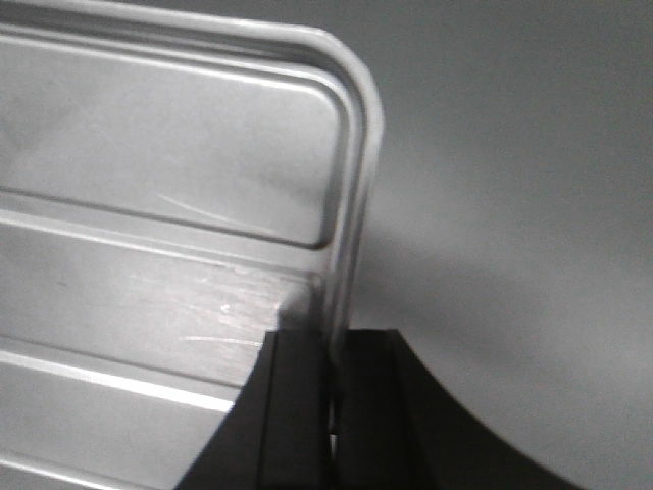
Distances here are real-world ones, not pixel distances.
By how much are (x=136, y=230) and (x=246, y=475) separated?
0.078 metres

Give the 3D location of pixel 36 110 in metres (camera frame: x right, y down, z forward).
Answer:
(-0.072, -0.029, 0.126)

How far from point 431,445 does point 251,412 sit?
0.029 m

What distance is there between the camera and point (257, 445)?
74mm

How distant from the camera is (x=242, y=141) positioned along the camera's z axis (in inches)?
4.74

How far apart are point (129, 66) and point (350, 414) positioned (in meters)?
0.092

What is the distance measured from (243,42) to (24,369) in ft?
0.357

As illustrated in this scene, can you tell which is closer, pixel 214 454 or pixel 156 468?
pixel 214 454

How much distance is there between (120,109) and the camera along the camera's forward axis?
12.3cm

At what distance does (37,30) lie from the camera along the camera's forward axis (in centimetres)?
12.0

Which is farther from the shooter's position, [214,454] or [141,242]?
[141,242]

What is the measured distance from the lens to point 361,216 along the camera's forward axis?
11.6 cm

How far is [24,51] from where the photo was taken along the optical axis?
0.123 m

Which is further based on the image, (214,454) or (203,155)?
(203,155)

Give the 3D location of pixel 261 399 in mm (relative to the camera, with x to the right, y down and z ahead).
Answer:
(-11, 29, 86)

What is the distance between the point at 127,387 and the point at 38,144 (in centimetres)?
6.7

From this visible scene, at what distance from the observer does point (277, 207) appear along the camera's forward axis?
123mm

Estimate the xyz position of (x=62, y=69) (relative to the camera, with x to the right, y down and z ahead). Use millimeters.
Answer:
(-63, -38, 122)

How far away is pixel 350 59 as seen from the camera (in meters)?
0.106

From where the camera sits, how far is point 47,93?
12.4 cm

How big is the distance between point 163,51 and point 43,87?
33 millimetres
